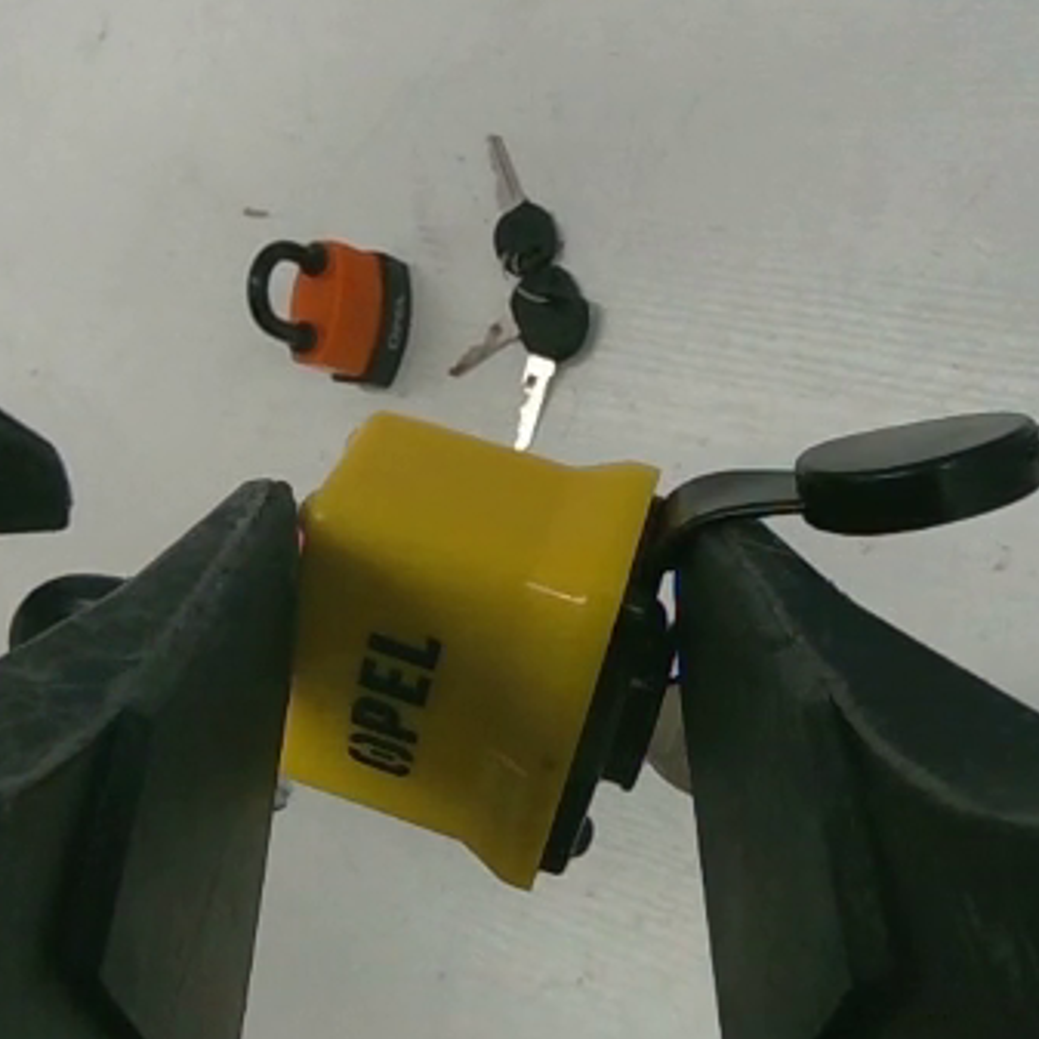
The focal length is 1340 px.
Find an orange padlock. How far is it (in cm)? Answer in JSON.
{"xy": [343, 331], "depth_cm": 44.2}
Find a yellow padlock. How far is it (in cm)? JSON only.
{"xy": [479, 655], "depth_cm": 13.4}
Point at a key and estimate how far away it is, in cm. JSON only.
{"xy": [525, 232], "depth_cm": 45.1}
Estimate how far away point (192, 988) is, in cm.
9.6
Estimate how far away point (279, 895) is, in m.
0.460
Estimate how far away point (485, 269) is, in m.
0.463
